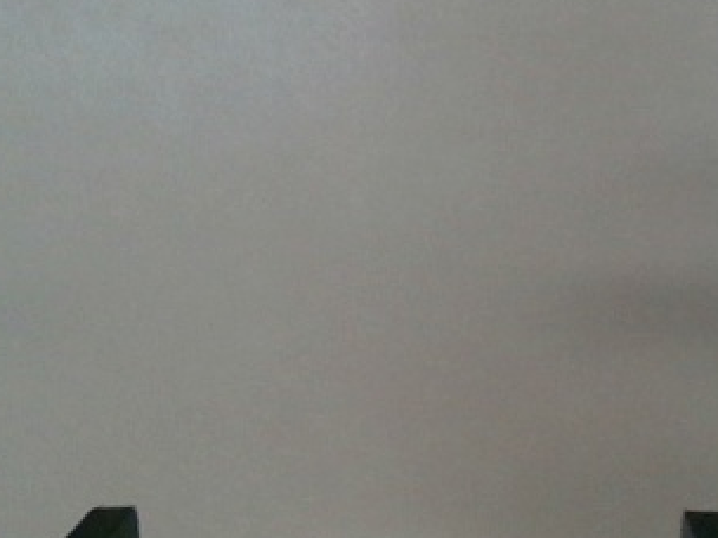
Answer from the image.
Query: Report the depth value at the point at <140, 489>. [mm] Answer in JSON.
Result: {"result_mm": 670}
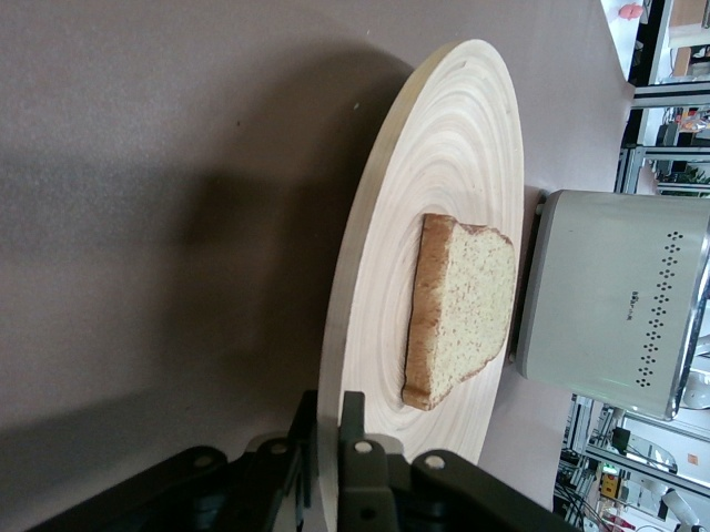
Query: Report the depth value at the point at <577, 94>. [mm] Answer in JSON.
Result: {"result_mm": 607}
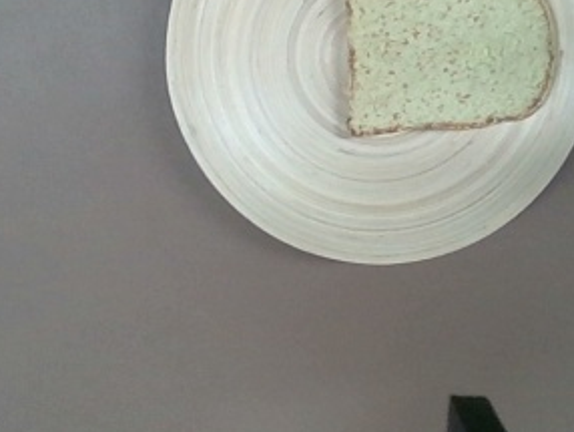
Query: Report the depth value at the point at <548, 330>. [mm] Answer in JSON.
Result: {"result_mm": 627}
